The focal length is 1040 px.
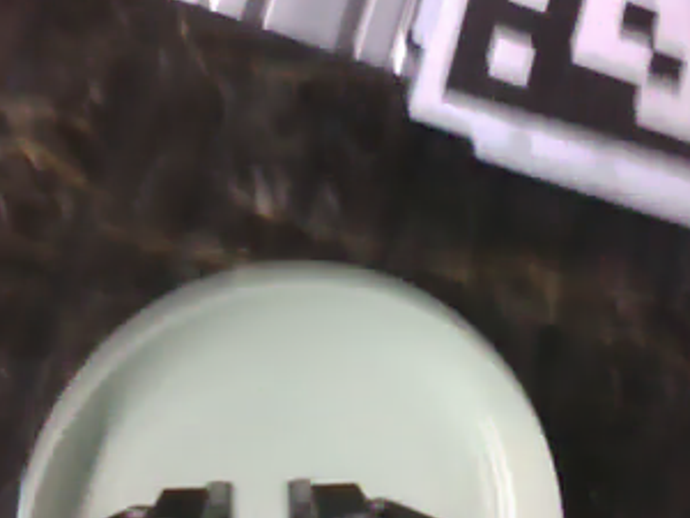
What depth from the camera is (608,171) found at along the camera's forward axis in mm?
433

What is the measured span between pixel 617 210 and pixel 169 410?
20.1 centimetres

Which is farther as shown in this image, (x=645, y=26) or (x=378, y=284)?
(x=645, y=26)

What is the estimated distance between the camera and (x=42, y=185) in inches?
15.02

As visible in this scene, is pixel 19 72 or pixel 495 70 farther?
pixel 495 70

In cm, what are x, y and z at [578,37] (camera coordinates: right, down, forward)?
(9.6, -9.1, 43.4)

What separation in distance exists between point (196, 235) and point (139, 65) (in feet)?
0.227

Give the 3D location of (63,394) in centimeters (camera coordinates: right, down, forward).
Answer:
(-10.4, 5.0, 38.0)

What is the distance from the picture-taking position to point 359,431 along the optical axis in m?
0.403

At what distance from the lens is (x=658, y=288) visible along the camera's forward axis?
0.440 m

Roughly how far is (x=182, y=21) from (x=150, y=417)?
152mm

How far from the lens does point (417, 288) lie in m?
0.415

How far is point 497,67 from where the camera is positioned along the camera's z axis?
42.4 cm

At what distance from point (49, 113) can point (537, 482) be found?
229mm

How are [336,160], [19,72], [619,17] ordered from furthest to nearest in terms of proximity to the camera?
[619,17], [336,160], [19,72]

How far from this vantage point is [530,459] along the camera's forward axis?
1.304 feet

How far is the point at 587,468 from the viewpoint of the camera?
42.9 centimetres

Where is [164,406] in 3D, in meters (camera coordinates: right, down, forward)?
(-0.067, 0.054, 0.383)

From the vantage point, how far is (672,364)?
1.444ft

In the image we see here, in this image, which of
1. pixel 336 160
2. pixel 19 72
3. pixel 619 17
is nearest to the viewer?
pixel 19 72

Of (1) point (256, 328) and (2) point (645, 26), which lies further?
(2) point (645, 26)

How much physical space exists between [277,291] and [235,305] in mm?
16

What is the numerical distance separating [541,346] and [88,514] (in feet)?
0.617
